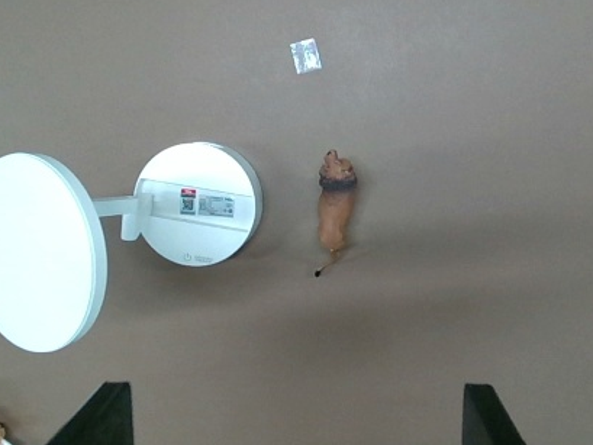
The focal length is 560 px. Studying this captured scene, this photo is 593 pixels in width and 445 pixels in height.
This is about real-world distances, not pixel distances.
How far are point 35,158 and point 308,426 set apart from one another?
0.40 metres

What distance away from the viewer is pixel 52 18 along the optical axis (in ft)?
1.84

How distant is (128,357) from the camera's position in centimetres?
61.3

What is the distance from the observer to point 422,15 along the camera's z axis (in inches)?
20.21

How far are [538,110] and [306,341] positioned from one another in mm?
323

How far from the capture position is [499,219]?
1.760ft

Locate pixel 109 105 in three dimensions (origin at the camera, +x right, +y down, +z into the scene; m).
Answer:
(-0.187, -0.118, 0.569)

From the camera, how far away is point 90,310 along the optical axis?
0.33 m

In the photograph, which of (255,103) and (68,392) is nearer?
(255,103)

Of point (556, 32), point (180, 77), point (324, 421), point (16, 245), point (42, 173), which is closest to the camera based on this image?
point (42, 173)

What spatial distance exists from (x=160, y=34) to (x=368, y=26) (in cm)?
20.5

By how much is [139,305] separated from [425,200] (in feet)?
1.02

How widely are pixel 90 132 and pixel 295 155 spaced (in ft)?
0.69

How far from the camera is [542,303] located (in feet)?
1.79

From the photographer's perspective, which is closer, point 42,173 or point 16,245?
point 42,173

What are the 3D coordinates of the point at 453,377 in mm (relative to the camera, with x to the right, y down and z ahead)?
(159, 156, 569)

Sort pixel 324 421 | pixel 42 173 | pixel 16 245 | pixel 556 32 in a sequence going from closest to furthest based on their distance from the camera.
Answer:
pixel 42 173, pixel 16 245, pixel 556 32, pixel 324 421

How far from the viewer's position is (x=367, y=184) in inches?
21.59

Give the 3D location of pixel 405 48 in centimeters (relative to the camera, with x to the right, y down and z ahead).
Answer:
(10.4, -16.6, 52.1)

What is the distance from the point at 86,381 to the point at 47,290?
0.32 metres

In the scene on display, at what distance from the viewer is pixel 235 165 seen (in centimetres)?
52.8

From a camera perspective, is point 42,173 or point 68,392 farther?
point 68,392

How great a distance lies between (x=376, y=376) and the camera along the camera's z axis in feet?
1.90
